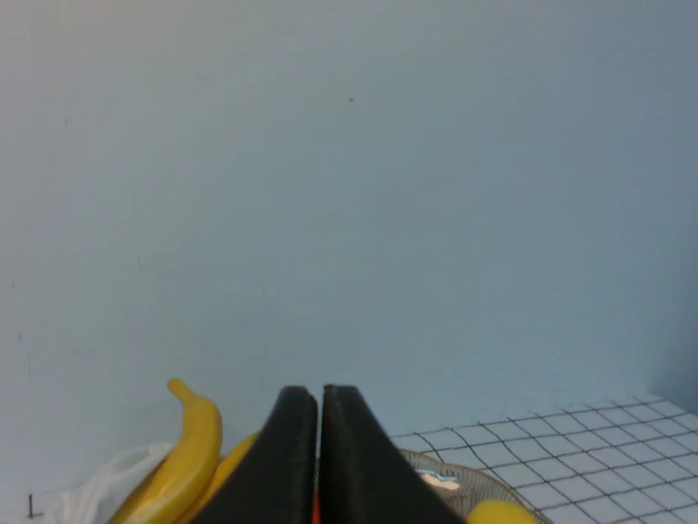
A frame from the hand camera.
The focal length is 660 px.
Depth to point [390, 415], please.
It's roughly 69.6 cm from the lens.
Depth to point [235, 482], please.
It's roughly 8.2 cm from the lens.
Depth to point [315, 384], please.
It's roughly 64.6 cm from the lens.
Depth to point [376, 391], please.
It's roughly 68.0 cm from the lens.
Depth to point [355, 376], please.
It's roughly 66.2 cm from the lens.
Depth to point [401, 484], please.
It's roughly 8.3 cm from the lens.
